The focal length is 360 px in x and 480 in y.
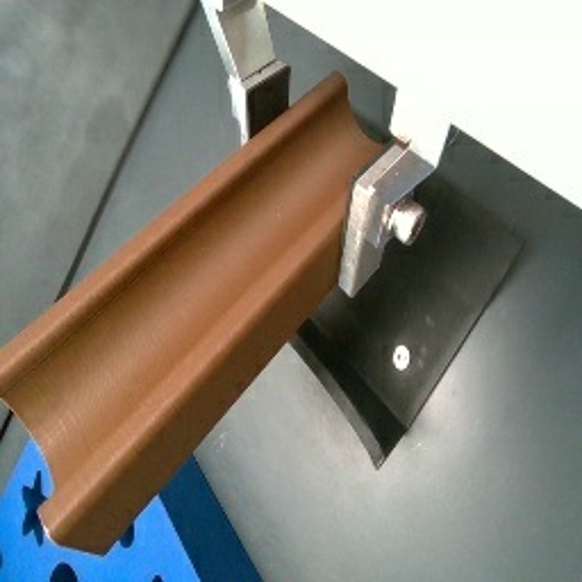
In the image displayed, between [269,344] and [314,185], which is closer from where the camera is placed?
[269,344]

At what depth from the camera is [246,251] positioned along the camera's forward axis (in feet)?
0.42

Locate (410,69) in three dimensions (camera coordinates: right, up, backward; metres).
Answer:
(0.027, 0.036, -0.077)

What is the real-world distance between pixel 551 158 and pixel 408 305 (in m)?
0.17

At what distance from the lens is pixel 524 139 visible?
6.4cm

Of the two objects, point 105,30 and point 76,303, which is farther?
point 105,30

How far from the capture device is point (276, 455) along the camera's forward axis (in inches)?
10.46

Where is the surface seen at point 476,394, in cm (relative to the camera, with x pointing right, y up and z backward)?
(11.5, -4.5, -21.2)

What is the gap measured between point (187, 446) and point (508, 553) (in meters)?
0.19

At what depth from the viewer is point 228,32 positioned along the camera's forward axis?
12.5cm

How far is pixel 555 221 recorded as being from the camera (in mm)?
202

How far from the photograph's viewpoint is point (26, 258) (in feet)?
1.22

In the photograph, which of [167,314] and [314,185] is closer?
[167,314]

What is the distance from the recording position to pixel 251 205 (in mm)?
136

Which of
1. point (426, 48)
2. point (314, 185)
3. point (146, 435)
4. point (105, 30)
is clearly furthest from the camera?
point (105, 30)

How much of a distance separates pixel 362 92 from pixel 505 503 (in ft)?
0.72

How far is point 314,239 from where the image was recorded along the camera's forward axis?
12.1 cm

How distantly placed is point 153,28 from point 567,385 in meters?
0.39

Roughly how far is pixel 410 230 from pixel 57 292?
0.40 metres

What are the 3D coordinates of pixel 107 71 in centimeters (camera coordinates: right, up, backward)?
(-16.9, 16.0, -33.8)

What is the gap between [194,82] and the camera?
33.8 cm

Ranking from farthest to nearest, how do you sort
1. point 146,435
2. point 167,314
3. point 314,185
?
point 314,185, point 167,314, point 146,435
